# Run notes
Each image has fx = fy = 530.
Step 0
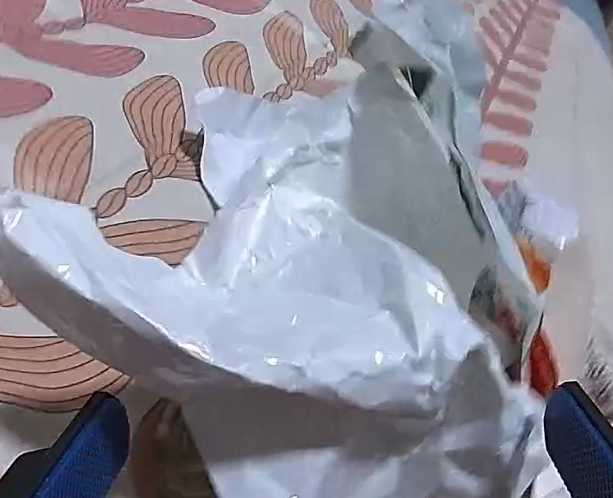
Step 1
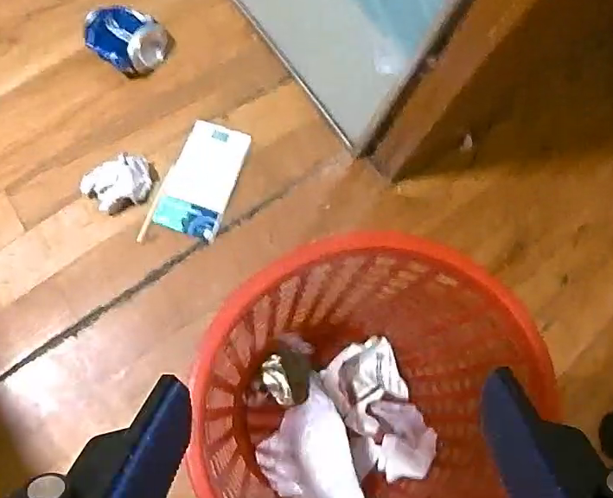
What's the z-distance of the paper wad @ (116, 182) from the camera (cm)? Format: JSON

{"estimate_cm": 65.1}

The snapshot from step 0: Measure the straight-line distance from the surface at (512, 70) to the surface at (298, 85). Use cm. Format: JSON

{"estimate_cm": 33.3}

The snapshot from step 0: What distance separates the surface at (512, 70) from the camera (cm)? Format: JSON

{"estimate_cm": 53.8}

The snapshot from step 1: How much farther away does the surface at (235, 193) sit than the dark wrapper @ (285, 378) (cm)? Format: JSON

{"estimate_cm": 10.3}

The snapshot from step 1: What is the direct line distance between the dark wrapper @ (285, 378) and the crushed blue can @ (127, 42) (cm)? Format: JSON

{"estimate_cm": 49.5}

